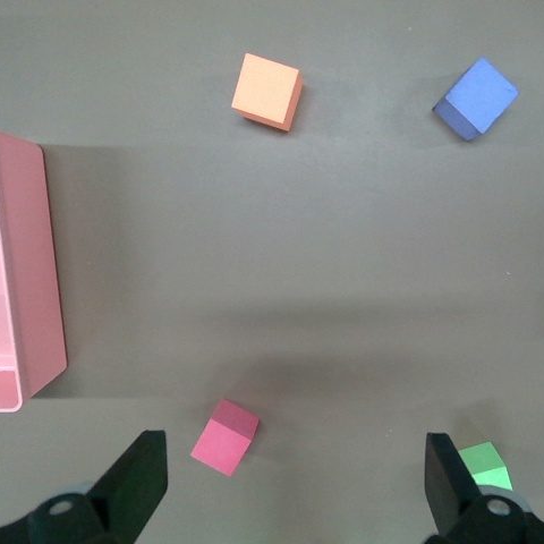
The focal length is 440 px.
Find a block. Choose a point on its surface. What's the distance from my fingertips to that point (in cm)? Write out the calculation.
Where the fingertips would meet: pixel (297, 443), depth ≈ 16.4 cm
Block: pixel (270, 85), depth ≈ 47.7 cm
Forward = object depth - fingertip depth = 47.7 - 16.4 = 31.3 cm
Right of the fingertips ≈ -5.0 cm
Down from the fingertips ≈ -27.1 cm
Total distance = √(forward² + right² + down²) = √(31.3² + (-5.0)² + (-27.1)²) = 41.7 cm
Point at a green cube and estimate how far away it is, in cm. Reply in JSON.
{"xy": [486, 467], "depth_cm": 55.7}
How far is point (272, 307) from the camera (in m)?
0.577
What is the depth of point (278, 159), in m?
0.549
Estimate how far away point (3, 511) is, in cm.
62.7
